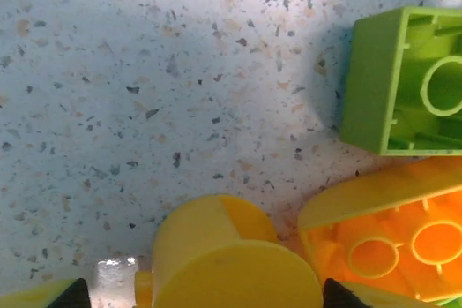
In a horizontally flipped copy of this image, which side of the orange rounded brick at (224,296) would the upturned green brick at (412,84) be on, right or left? Answer: left
If a scanner bar swept this photo starting at its right side, which would it pass over later, the orange rounded brick at (224,296) or the upturned green brick at (412,84)? Answer: the orange rounded brick
